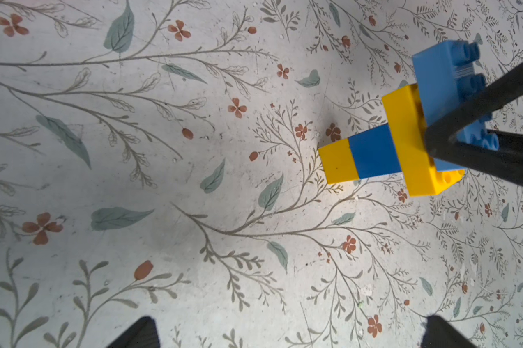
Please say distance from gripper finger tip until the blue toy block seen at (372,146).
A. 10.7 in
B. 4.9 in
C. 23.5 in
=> B. 4.9 in
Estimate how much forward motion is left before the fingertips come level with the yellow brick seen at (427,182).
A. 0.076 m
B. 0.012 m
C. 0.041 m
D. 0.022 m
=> A. 0.076 m
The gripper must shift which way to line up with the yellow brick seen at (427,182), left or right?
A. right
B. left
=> A. right
